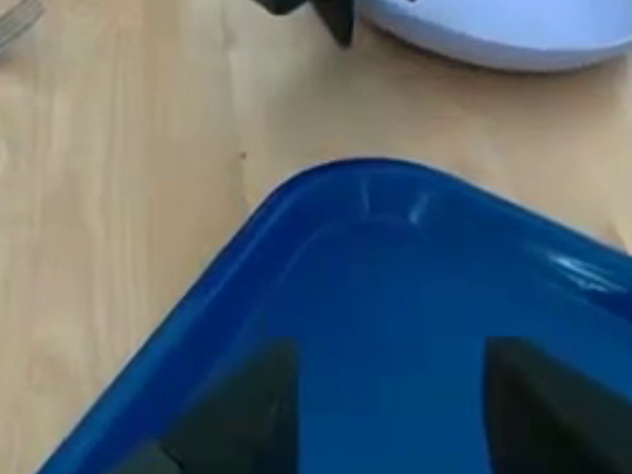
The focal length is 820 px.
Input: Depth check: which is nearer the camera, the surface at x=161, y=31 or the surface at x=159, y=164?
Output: the surface at x=159, y=164
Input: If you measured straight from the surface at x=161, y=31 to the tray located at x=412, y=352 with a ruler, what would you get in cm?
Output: 24.5 cm
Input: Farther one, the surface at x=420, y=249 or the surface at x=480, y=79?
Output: the surface at x=480, y=79
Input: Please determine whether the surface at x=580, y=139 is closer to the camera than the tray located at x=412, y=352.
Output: no
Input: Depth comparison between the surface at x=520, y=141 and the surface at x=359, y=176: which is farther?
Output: the surface at x=520, y=141
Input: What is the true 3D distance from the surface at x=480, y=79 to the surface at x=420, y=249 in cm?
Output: 15.2 cm
